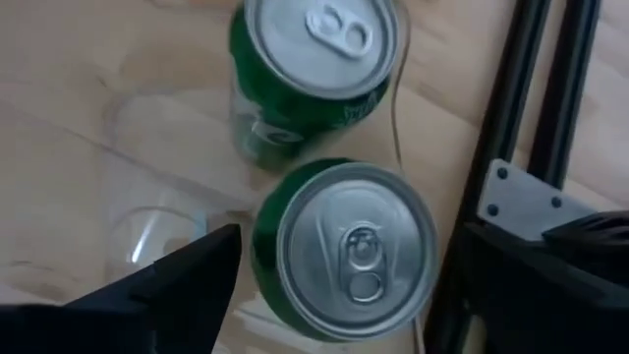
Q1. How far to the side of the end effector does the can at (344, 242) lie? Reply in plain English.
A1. 2 millimetres to the left.

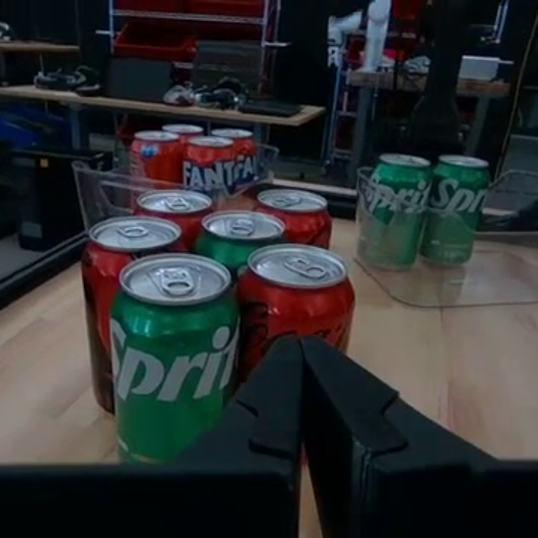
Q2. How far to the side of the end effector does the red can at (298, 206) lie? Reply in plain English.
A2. 25 millimetres to the right.

